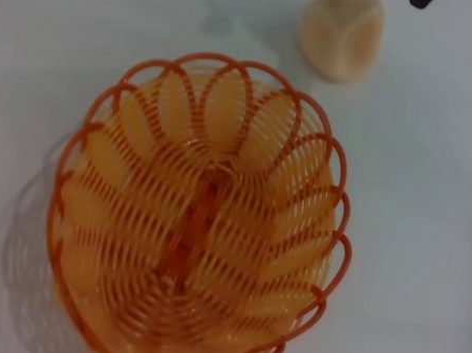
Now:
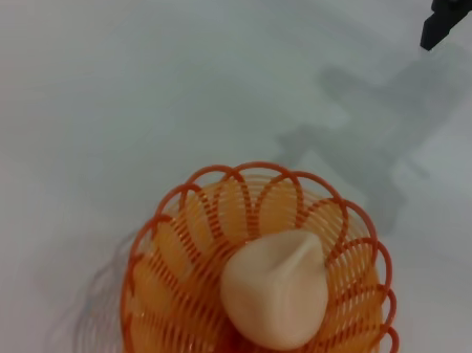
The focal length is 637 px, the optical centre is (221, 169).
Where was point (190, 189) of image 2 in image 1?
[124, 89]
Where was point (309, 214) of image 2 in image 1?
[260, 107]
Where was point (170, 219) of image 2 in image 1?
[102, 126]
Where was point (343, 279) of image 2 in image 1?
[295, 178]
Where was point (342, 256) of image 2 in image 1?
[294, 152]
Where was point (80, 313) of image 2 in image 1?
[8, 232]
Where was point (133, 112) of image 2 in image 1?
out of view
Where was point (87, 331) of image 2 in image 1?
[17, 251]
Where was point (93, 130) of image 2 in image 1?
[10, 12]
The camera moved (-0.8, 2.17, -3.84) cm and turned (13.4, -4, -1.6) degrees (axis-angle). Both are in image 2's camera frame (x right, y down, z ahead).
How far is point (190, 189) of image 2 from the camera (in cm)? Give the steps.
Match in image 1: (124, 89)
Lens distortion: small
Corrected for the turn = (124, 89) rotated by (-13.4, 4, 1.6) degrees = (170, 237)
Parallax in y = 237 - 189 = 48 px
Pixels from centre = 237 - 169 = 68 px
Depth = (focal length * move down - pixels from centre * move ahead) / parallax = (637 * 2.17 - 68 * (-3.84)) / 48 = (1382.29 - (-261.12)) / 48 = 1643.41 / 48 = 34.2 cm
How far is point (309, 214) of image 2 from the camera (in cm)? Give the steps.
Match in image 1: (260, 107)
Lens distortion: small
Corrected for the turn = (260, 107) rotated by (-13.4, 4, 1.6) degrees = (305, 259)
Parallax in y = 259 - 214 = 45 px
Pixels from centre = 259 - 169 = 90 px
Depth = (focal length * move down - pixels from centre * move ahead) / parallax = (637 * 2.17 - 90 * (-3.84)) / 45 = (1382.29 - (-345.6)) / 45 = 1727.89 / 45 = 38.4 cm
